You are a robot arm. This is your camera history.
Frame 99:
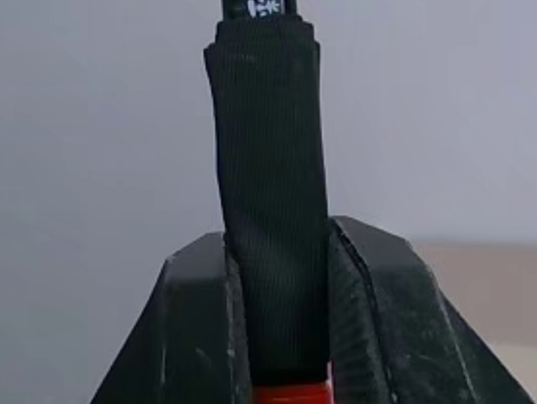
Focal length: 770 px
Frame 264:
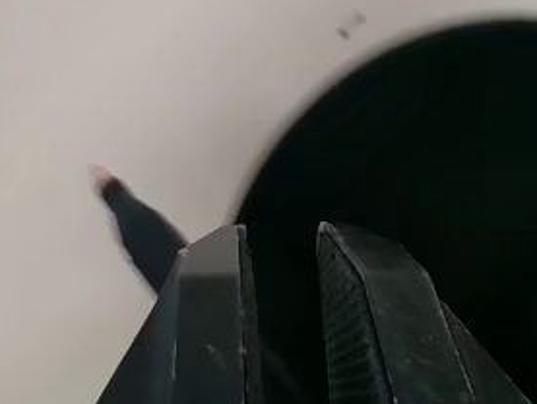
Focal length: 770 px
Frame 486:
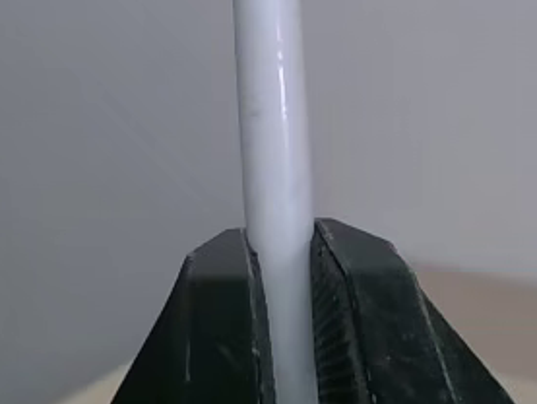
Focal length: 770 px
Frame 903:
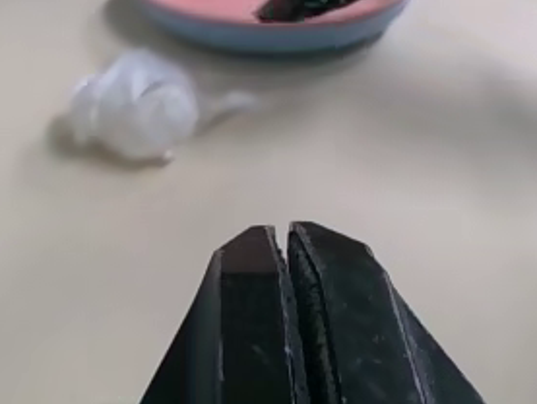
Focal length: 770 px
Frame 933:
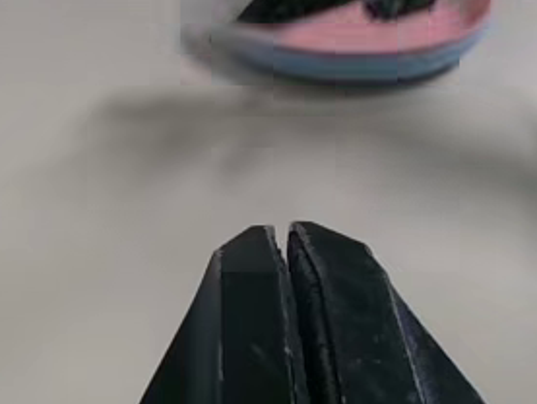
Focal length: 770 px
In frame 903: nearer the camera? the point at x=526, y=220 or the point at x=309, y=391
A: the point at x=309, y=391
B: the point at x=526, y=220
A
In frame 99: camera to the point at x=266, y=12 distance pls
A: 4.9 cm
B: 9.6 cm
B
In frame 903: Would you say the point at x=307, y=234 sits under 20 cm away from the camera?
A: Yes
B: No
A
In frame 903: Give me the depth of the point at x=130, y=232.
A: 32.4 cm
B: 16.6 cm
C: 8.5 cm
A
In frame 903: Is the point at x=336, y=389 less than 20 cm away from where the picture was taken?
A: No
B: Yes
B
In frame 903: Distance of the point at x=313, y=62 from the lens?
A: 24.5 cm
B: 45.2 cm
B
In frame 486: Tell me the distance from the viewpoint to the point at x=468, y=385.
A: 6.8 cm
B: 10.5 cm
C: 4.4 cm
A
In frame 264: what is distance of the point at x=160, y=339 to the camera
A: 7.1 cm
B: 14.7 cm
A
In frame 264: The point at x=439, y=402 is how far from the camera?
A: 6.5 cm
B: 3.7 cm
A
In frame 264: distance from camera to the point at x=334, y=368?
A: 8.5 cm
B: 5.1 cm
A
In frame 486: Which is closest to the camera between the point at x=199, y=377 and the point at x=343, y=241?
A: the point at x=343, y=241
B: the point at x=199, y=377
B
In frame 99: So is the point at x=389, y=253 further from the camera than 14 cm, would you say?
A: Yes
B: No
B
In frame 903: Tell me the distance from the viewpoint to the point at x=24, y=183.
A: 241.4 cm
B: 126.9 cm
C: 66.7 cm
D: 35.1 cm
D
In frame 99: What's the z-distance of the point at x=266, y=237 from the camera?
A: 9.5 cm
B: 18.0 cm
A
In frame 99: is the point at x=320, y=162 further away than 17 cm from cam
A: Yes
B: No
B
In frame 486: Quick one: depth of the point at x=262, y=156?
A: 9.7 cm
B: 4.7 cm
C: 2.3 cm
A
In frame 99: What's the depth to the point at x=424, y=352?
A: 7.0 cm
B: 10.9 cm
A
